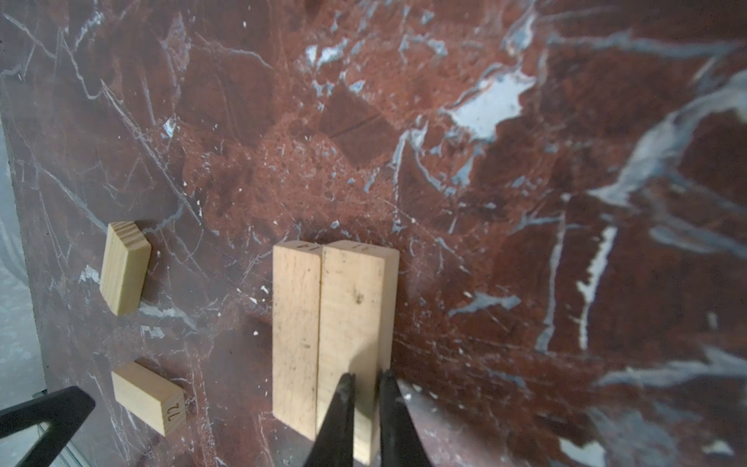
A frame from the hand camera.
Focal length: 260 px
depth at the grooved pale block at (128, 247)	174 mm
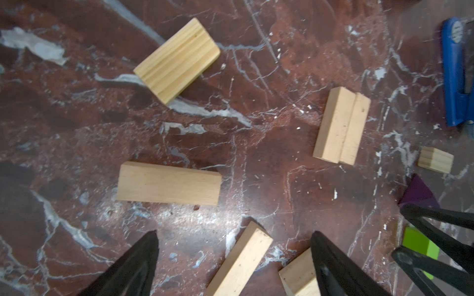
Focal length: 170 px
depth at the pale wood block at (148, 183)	125 mm
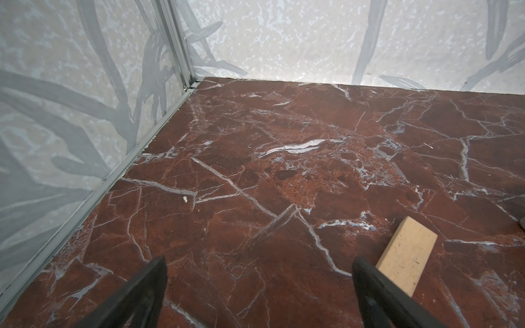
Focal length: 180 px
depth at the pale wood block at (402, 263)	150 mm
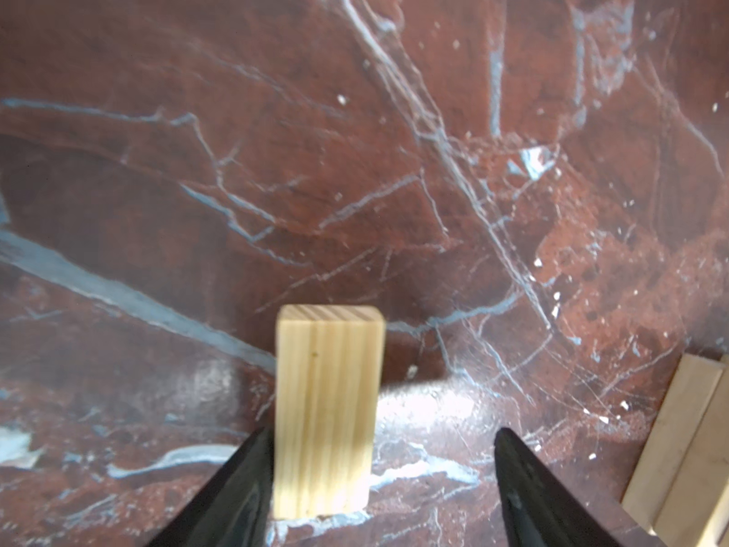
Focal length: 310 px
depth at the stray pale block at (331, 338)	79 mm
